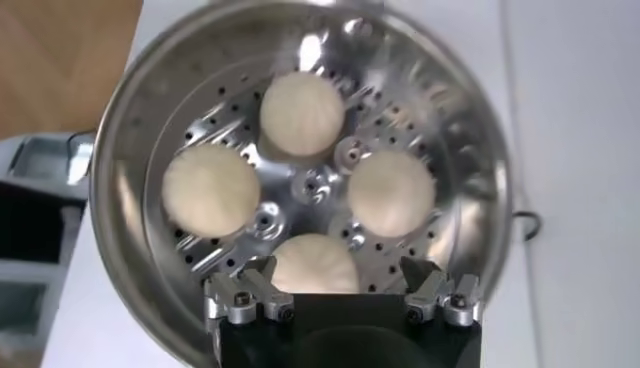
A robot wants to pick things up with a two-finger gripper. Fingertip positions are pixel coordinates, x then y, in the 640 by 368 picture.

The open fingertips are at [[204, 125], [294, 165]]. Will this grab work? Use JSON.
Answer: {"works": false, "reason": "misses"}

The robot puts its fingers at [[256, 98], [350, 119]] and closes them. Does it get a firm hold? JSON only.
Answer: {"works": true}

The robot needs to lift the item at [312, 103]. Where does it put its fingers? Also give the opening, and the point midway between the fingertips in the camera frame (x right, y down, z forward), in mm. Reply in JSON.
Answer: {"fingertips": [[252, 111], [350, 125]], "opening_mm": 90, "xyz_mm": [-20, -61, 299]}

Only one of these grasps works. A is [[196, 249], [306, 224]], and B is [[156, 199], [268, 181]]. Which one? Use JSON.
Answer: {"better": "B", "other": "slips"}

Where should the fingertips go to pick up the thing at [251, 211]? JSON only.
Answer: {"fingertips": [[160, 189], [267, 192]]}

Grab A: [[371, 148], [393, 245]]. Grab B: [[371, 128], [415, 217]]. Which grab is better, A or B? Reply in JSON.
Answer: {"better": "A", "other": "slips"}

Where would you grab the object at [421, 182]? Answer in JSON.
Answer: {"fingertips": [[357, 151], [419, 236]]}

